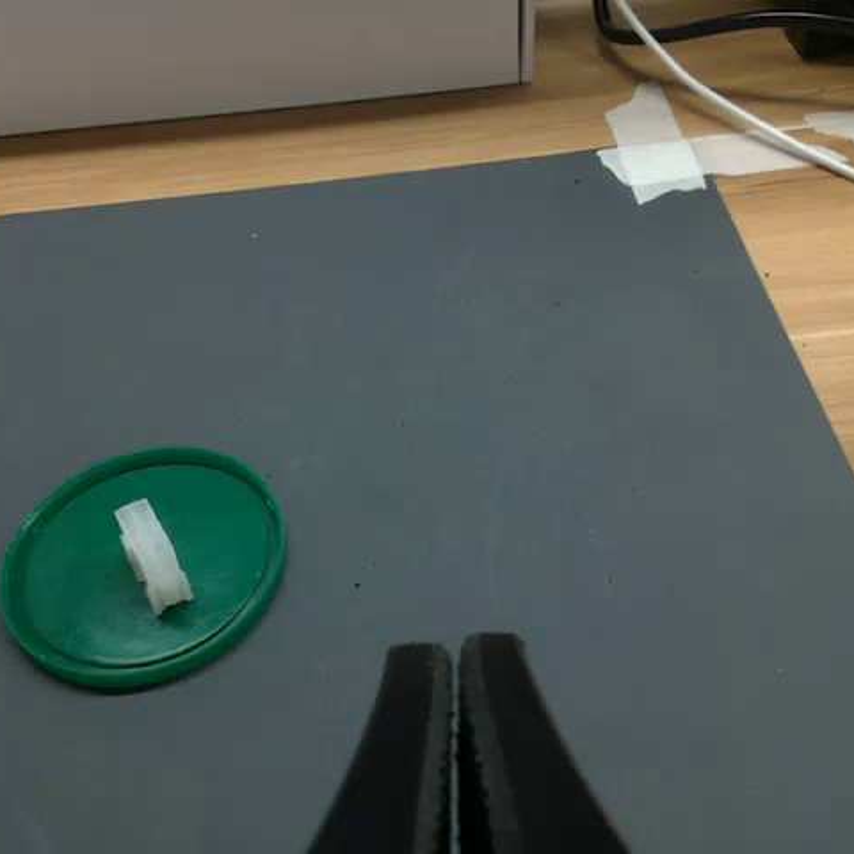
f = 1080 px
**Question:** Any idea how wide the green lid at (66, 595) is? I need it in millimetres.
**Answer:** About 86 millimetres, judging by the image.

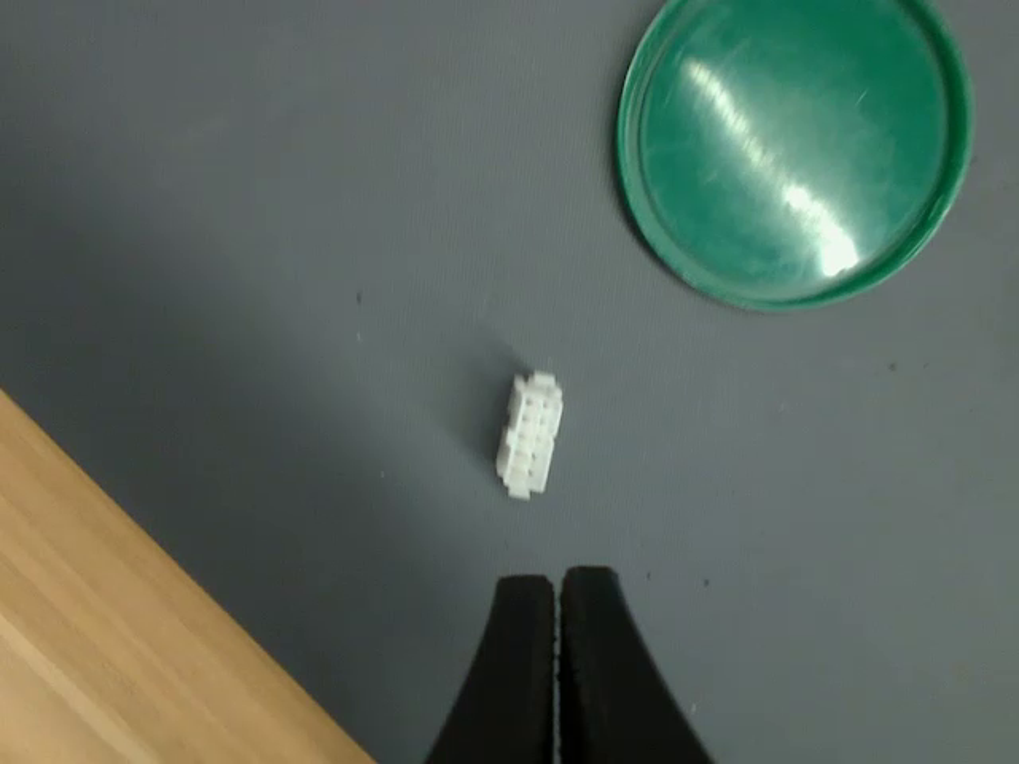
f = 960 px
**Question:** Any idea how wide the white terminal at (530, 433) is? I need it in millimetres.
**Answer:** About 13 millimetres, judging by the image.

